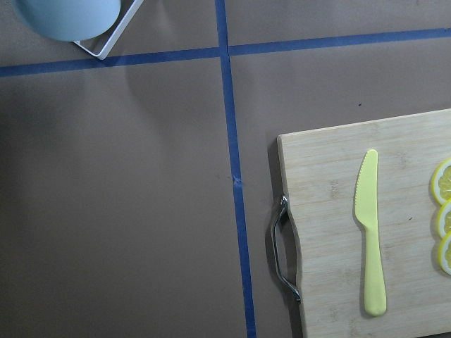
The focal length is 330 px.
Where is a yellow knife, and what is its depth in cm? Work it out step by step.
Pixel: (365, 200)
Edges: (364, 156), (374, 315)
Apparent size = √((374 − 364)² + (315 − 156)²) = 159 px
Actual size ≈ 17.0 cm
Distance from the camera = focal length × actual size / apparent size = 330 × 17.0 / 159 = 35.3 cm
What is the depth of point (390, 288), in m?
0.348
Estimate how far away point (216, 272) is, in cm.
35.0
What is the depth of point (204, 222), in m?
0.346
